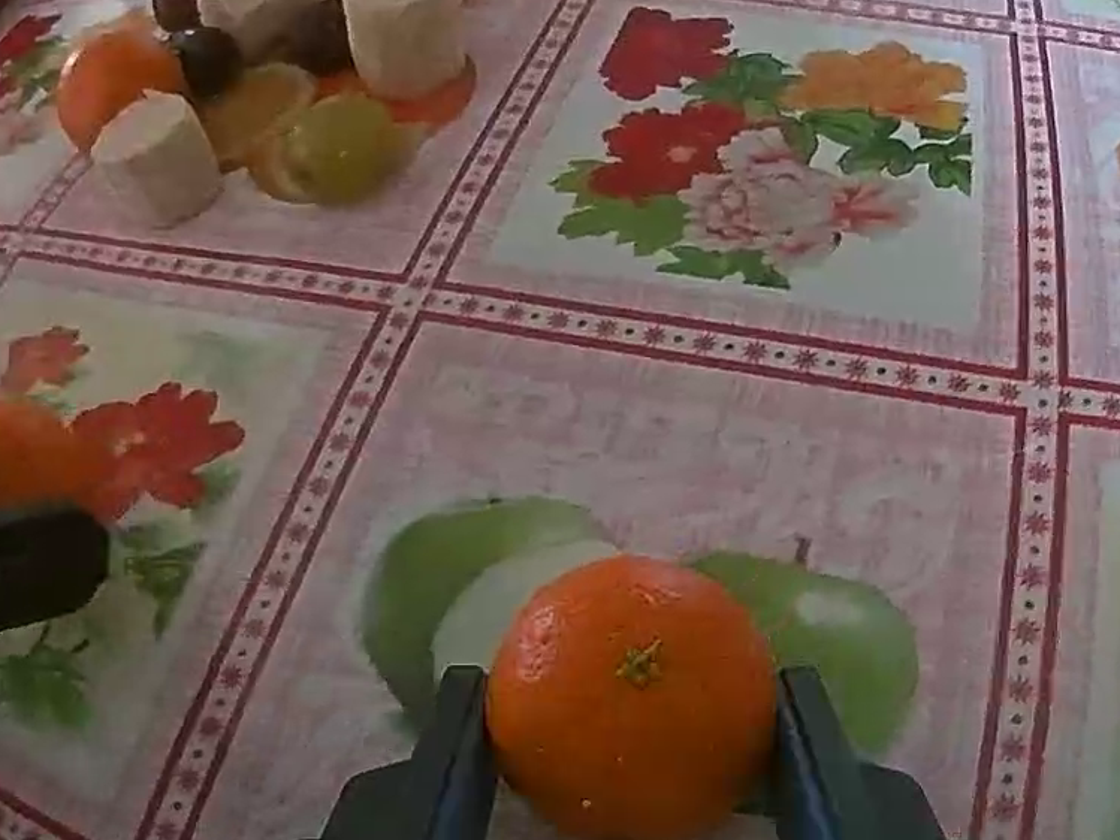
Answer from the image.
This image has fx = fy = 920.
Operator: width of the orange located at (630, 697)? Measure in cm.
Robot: 3.4 centimetres.
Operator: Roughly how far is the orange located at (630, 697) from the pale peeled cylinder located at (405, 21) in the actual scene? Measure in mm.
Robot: 162 millimetres.
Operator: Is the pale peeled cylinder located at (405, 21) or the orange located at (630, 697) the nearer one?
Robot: The orange.
